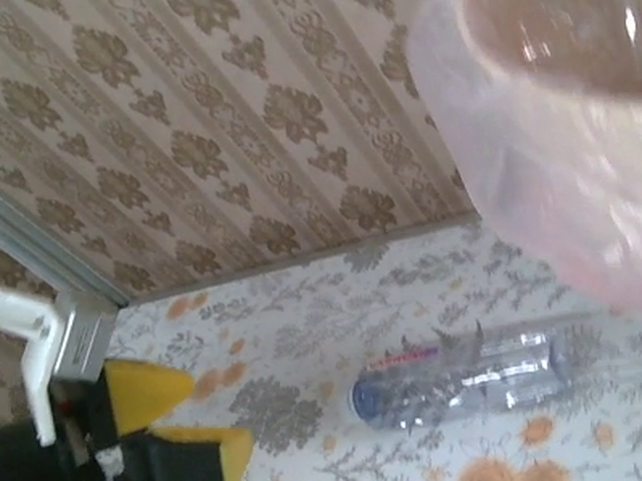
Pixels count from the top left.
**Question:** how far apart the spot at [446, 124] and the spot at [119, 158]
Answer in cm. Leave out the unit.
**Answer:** 61

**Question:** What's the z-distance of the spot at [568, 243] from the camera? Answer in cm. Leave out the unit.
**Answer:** 18

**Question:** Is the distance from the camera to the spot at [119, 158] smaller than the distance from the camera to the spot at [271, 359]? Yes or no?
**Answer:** no

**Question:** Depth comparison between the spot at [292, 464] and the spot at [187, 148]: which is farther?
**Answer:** spot at [187, 148]

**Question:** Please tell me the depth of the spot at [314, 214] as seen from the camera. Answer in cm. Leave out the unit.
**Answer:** 73

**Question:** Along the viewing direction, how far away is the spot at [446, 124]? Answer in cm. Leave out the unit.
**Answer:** 21

